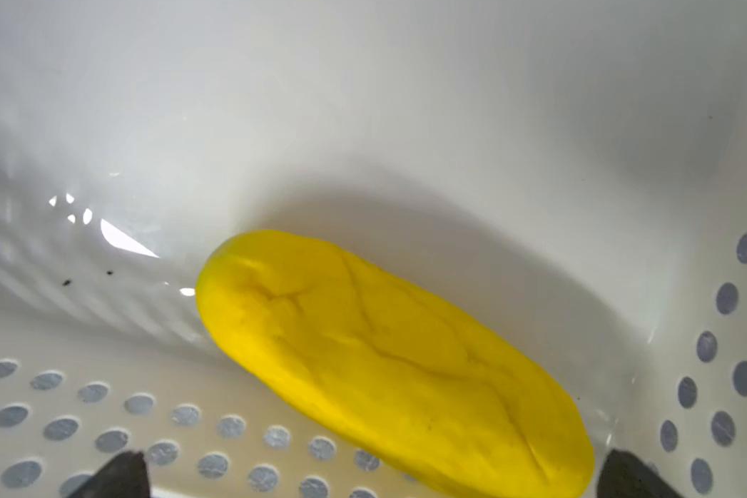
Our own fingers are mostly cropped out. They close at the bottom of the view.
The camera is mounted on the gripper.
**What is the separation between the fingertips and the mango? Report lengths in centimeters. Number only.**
3.8

